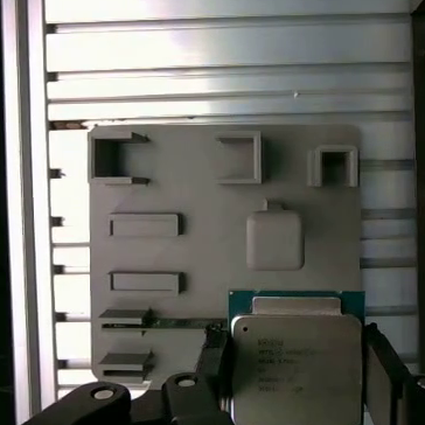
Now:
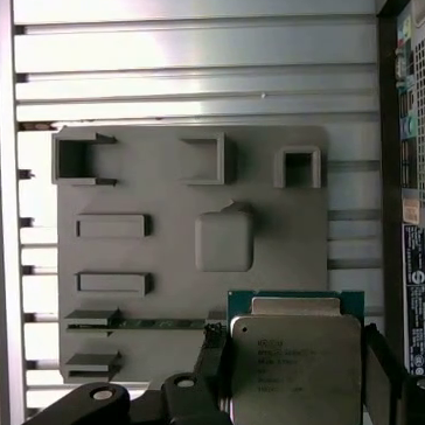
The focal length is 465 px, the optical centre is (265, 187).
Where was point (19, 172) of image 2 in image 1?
[50, 171]
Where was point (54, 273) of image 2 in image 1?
[86, 273]
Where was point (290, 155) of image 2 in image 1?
[326, 154]
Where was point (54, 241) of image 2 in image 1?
[86, 240]
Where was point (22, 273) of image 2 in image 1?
[54, 273]
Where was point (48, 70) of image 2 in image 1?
[79, 69]
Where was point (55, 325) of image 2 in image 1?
[87, 324]
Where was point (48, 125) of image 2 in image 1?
[79, 124]
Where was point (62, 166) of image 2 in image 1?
[97, 165]
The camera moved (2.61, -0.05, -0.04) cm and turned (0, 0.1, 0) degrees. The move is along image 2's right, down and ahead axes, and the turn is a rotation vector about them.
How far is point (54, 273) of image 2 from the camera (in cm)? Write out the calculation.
Match in image 1: (86, 273)
Lens distortion: small
Corrected for the turn = (86, 273) rotated by (0, -0.1, 0) degrees = (85, 273)
Parallax in x = 85 − 54 = 31 px
Pixels from centre = 85 − 265 = -180 px
Depth = (focal length × move right − pixels from centre × move ahead) / parallax = (465 × 2.61 − (-180) × (-0.04)) / 31 = (1213.65 − 7.2) / 31 = 1206.45 / 31 = 38.9 cm
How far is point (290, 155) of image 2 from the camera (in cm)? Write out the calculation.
Match in image 1: (326, 154)
Lens distortion: small
Corrected for the turn = (326, 154) rotated by (0, -0.1, 0) degrees = (325, 154)
Parallax in x = 325 − 290 = 35 px
Pixels from centre = 325 − 265 = 60 px
Depth = (focal length × move right − pixels from centre × move ahead) / parallax = (465 × 2.61 − 60 × (-0.04)) / 35 = (1213.65 − (-2.4)) / 35 = 1216.05 / 35 = 34.7 cm
